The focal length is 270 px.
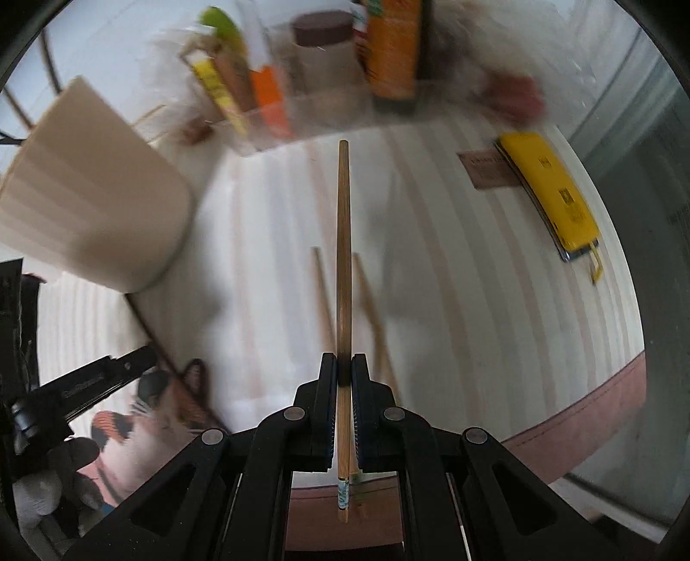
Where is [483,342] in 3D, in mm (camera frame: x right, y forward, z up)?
(110, 189, -40)

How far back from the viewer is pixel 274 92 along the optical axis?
177 mm

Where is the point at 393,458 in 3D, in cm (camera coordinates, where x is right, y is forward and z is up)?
(1.4, 6.5, -4.7)

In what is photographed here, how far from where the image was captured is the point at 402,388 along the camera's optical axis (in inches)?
7.45

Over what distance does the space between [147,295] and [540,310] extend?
0.386 meters

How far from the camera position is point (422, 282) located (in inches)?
8.03

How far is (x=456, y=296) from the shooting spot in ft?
0.653

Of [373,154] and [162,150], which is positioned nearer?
[373,154]

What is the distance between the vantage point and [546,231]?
20.1 centimetres

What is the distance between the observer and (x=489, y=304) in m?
0.195

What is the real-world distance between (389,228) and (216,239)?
6.33 inches

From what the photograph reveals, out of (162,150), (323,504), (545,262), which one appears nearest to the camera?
(323,504)

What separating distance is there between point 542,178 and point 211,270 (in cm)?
33.4

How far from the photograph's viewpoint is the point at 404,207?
0.218 m

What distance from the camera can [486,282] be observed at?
198mm

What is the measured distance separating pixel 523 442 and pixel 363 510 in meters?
0.150

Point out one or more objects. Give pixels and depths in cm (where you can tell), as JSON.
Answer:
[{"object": "striped tablecloth", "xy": [453, 302], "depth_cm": 19.8}, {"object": "yellow case", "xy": [556, 194], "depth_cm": 18.6}, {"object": "light bamboo chopstick", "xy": [344, 242]}]

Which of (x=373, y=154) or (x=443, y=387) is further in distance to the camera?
(x=373, y=154)
